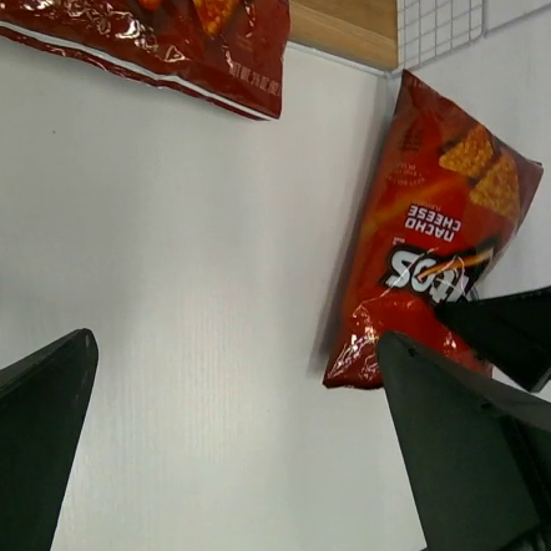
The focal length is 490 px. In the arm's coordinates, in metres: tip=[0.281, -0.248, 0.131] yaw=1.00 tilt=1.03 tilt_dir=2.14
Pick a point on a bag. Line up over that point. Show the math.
Bag: pixel (453, 191)
Spot straight below the gripper: (107, 320)
Gap right in the picture ~ 0.215 m
Gap up in the picture ~ 0.085 m
Picture right, in the arm's axes = (cos(yaw), sin(yaw)) = (cos(1.00), sin(1.00)) = (0.540, 0.841)
Picture up, in the arm's axes = (-sin(yaw), cos(yaw)) = (-0.841, 0.540)
Move = gap right * picture right + gap up * picture up = 0.215 * (0.540, 0.841) + 0.085 * (-0.841, 0.540) = (0.045, 0.227) m
Goal = tip + move = (0.281, -0.248) + (0.045, 0.227) = (0.326, -0.021) m
Length of the move = sqrt(0.045**2 + 0.227**2) = 0.231 m
Lined up already (within 0.02 m)? 0.231 >= 0.02, so no
